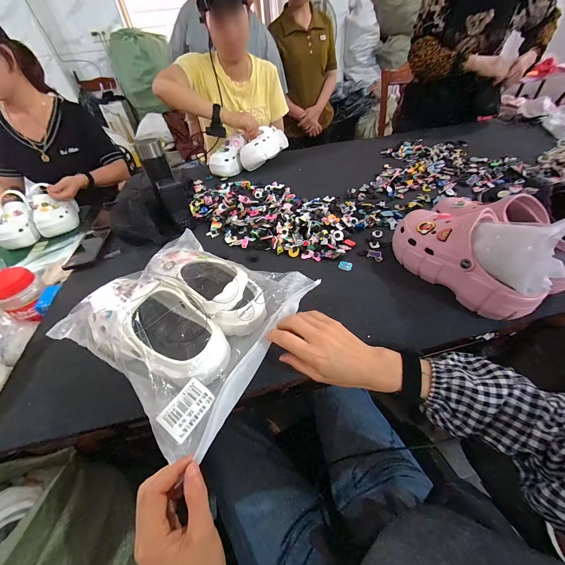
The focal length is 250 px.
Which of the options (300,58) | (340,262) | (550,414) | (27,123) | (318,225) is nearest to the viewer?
(550,414)

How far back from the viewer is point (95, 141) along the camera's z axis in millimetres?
1089

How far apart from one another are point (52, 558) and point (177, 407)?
0.220 metres

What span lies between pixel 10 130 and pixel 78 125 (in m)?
0.216

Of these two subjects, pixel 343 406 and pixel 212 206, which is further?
pixel 212 206

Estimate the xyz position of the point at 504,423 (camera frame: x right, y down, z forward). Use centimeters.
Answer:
(24.7, 15.7, 27.4)

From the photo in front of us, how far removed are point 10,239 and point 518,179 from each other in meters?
1.632

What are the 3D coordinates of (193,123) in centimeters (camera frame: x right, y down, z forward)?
(-48.3, -86.7, 133.8)

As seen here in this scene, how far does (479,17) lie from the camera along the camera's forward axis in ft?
2.873

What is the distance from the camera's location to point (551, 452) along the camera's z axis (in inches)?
9.50

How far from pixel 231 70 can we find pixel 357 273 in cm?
91.6

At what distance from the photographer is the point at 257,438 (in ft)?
1.791

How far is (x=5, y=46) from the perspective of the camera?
0.811 m

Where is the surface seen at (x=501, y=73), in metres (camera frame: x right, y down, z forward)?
(0.795, -0.761, 0.894)

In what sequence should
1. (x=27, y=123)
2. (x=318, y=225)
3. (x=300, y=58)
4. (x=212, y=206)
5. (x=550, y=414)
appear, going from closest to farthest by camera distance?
(x=550, y=414) < (x=318, y=225) < (x=212, y=206) < (x=27, y=123) < (x=300, y=58)

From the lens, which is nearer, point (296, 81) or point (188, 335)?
point (188, 335)

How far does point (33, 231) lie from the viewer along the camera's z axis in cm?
86.1

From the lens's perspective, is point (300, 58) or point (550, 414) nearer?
point (550, 414)

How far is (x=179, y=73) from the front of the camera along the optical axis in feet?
2.733

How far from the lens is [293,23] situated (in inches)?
47.00

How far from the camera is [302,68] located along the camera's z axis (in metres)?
1.303

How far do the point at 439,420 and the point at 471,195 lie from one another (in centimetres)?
64.2

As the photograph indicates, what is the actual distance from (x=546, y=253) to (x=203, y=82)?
1.093 m
